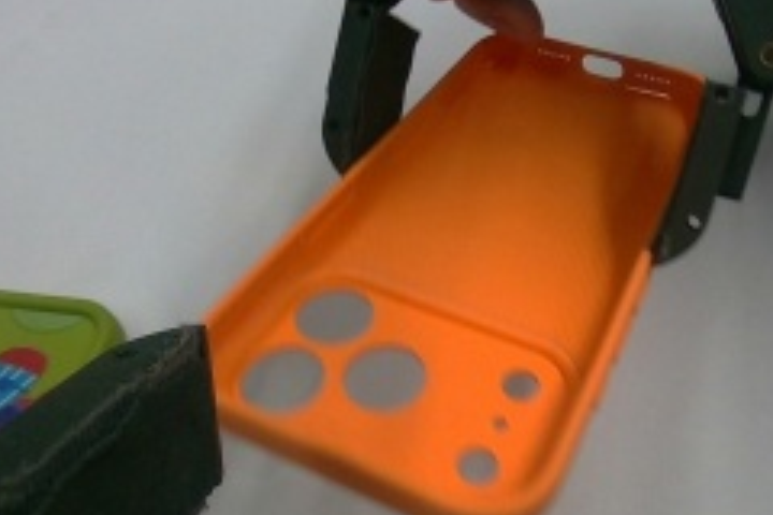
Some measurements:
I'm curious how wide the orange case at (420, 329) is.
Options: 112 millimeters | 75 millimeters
75 millimeters
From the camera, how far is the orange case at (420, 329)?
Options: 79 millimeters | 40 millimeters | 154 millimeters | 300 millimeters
154 millimeters
